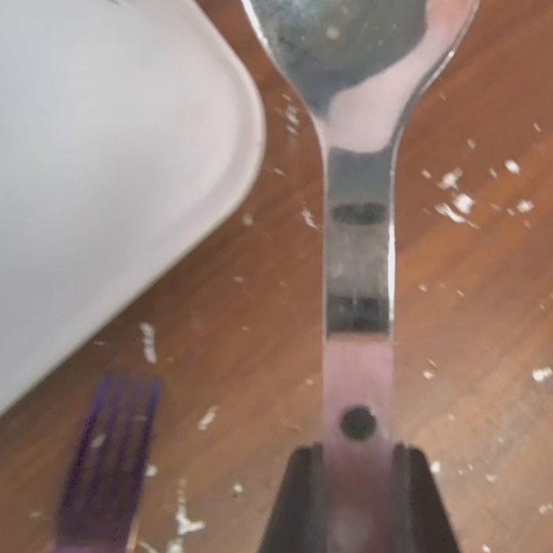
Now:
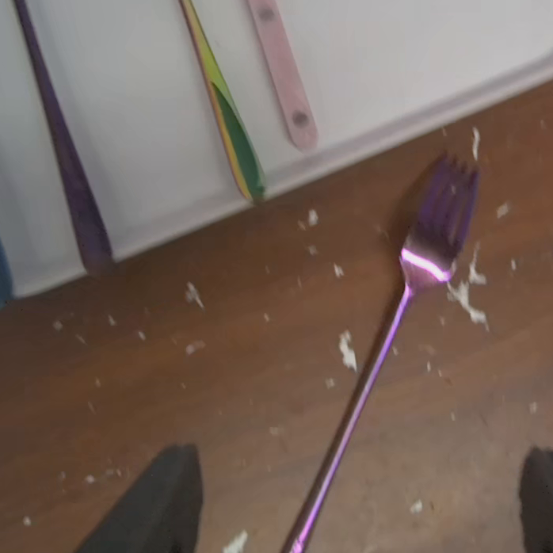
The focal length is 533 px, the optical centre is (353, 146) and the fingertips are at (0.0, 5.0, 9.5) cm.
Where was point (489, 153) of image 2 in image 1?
[170, 347]
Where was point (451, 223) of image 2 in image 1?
[100, 498]
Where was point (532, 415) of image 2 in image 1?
out of view
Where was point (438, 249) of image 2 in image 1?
[94, 536]
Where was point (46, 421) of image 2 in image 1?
out of view
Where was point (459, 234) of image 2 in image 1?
[122, 503]
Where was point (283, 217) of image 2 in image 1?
out of view
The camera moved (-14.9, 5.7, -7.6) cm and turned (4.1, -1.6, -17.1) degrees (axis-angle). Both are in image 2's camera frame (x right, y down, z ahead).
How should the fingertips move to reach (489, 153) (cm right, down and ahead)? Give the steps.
In image 1: (170, 347)
Lens distortion: small
Without the rotation = (170, 347) rotated by (-4.1, 1.6, 17.1) degrees = (125, 326)
Shift in x = 125 − 489 = -364 px
Pixels from centre = 125 − 353 = -228 px
Depth = (focal length × move right − pixels from centre × move ahead) / shift = (533 × (-14.9) − (-228) × (-7.6)) / (-364) = (-7941.7 − 1732.8) / (-364) = -9674.5 / (-364) = 26.6 cm
Right of the camera = (x − centre x) × depth / focal length = (489 − 353) × 26.6 / 533 = 6.8 cm
Down from the camera = (y − centre y) × depth / focal length = (153 − 146) × 26.6 / 533 = 0.3 cm
Offset = (right, down, depth) − fingertips = (6.8, 0.3, 26.6) − (0.0, 5.0, 9.5) = (6.8, -4.7, 17.1) cm
Between the fingers? no
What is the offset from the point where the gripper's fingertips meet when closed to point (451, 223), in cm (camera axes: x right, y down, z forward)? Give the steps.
In image 1: (100, 498)
Lens distortion: small
Without the rotation = (100, 498) rotated by (-4.1, 1.6, 17.1) degrees = (7, 456)
Shift in x = 7 − 451 = -444 px
Pixels from centre = 7 − 353 = -346 px
Depth = (focal length × move right − pixels from centre × move ahead) / shift = (533 × (-14.9) − (-346) × (-7.6)) / (-444) = (-7941.7 − 2629.6) / (-444) = -10571.3 / (-444) = 23.8 cm
Right of the camera ≈ 4.4 cm
Down from the camera ≈ 3.2 cm
Offset = (right, down, depth) − fingertips = (4.4, 3.2, 23.8) − (0.0, 5.0, 9.5) = (4.4, -1.8, 14.3) cm
Between the fingers? no
